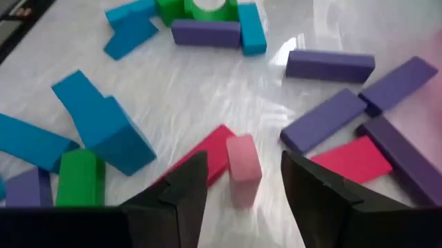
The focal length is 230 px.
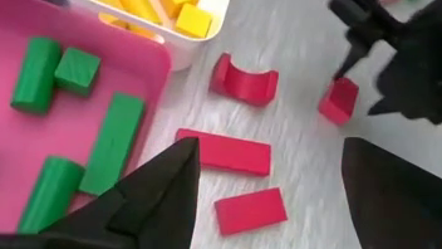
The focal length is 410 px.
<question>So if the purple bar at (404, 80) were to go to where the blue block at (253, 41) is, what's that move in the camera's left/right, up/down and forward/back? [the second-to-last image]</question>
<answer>left by 133 millimeters, then up by 47 millimeters, then forward by 34 millimeters</answer>
